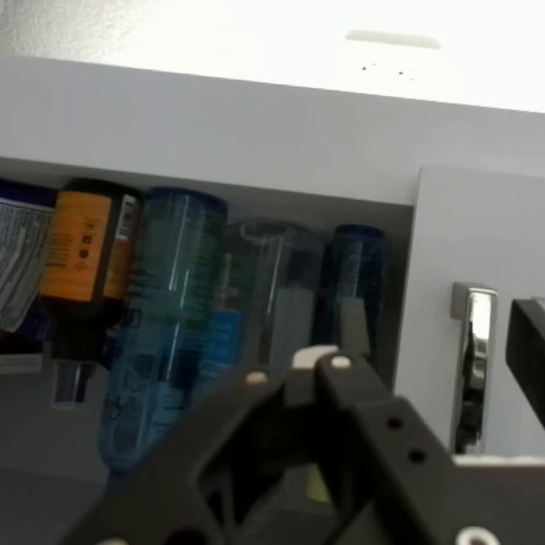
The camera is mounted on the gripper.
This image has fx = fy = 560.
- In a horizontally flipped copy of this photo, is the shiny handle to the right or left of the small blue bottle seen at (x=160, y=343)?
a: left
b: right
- a
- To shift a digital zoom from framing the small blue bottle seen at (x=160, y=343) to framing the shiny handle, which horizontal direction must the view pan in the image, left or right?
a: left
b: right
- b
